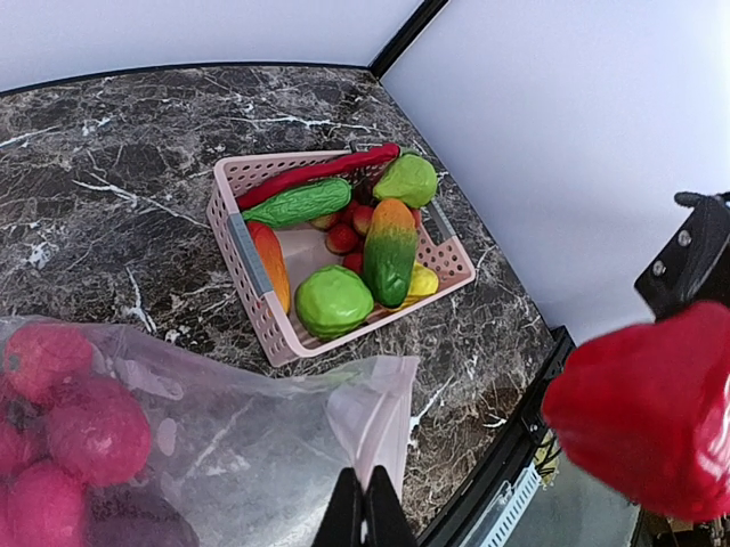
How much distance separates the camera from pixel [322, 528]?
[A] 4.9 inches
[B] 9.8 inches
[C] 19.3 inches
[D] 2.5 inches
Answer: D
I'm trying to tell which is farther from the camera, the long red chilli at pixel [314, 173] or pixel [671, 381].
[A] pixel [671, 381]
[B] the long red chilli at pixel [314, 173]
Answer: B
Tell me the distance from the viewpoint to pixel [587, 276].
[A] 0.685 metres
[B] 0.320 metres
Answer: A
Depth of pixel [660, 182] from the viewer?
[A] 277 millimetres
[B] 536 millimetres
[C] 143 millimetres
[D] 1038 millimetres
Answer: B
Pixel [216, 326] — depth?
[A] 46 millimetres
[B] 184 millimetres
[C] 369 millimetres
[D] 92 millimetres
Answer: C
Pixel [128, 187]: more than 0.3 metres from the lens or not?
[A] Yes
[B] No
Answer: A
